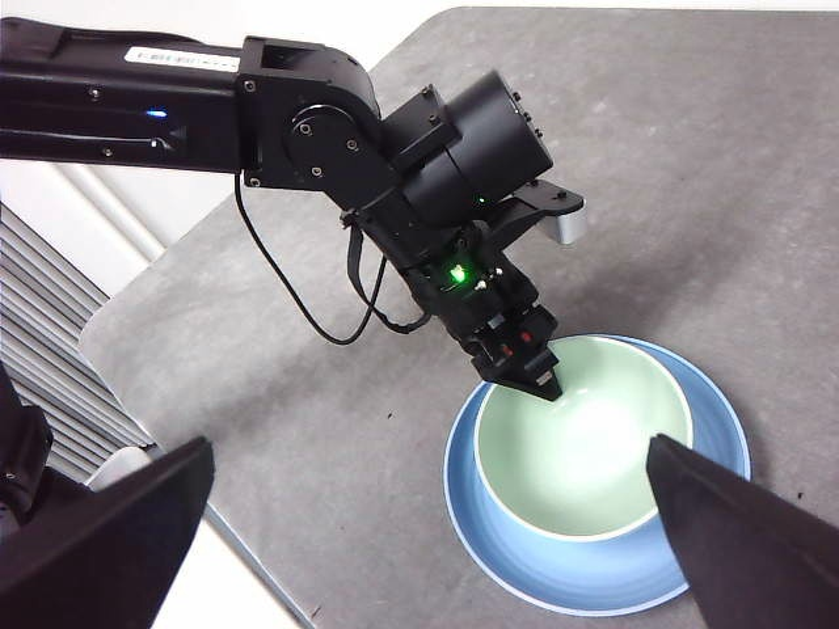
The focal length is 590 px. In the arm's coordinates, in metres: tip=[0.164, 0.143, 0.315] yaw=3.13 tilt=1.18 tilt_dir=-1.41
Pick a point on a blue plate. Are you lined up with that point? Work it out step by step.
Blue plate: at (627, 573)
Where the gripper would land if it went straight down: below the image
Gap right in the image ≈ 0.013 m
Gap up in the image ≈ 0.077 m
Image right, in the arm's axes = (cos(yaw), sin(yaw)) = (cos(3.13), sin(3.13)) = (-1.000, 0.012)
Image up, in the arm's axes = (-sin(yaw), cos(yaw)) = (-0.012, -1.000)
Move = gap right · image right + gap up · image up = 0.013 · (-1.000, 0.012) + 0.077 · (-0.012, -1.000) = (-0.014, -0.077) m
New position = tip + move = (0.164, 0.143) + (-0.014, -0.077) = (0.150, 0.066) m
Length of the move = √((-0.014)² + (-0.077)²) = 0.078 m
Lined up (within 0.02 m)? 0.078 ≥ 0.02, so no
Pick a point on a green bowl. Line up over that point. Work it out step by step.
Green bowl: at (560, 464)
Where the gripper would land if it went straight down: below the image
Gap right in the image ≈ -0.014 m
Gap up in the image ≈ 0.148 m
Image right, in the arm's axes = (cos(yaw), sin(yaw)) = (cos(3.13), sin(3.13)) = (-1.000, 0.012)
Image up, in the arm's axes = (-sin(yaw), cos(yaw)) = (-0.012, -1.000)
Move = gap right · image right + gap up · image up = -0.014 · (-1.000, 0.012) + 0.148 · (-0.012, -1.000) = (0.012, -0.148) m
New position = tip + move = (0.164, 0.143) + (0.012, -0.148) = (0.176, -0.005) m
Length of the move = √(0.012² + (-0.148)²) = 0.148 m
Lined up before moving (within 0.02 m)? 0.148 ≥ 0.02, so no
